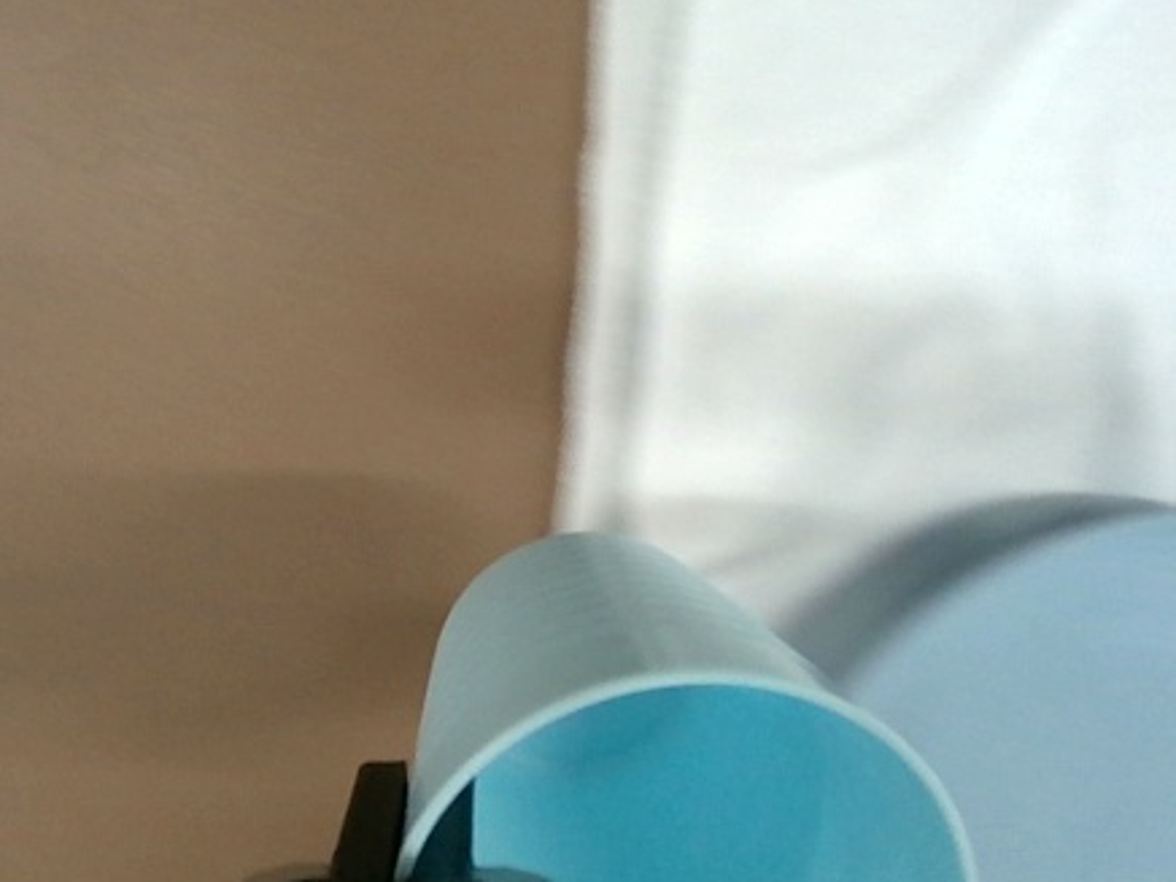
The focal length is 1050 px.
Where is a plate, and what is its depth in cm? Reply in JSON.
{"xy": [1158, 837], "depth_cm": 28.7}
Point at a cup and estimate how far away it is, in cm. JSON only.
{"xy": [686, 797], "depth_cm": 19.5}
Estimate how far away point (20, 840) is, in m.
0.278
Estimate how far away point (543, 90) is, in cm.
24.7
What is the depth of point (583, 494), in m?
0.266
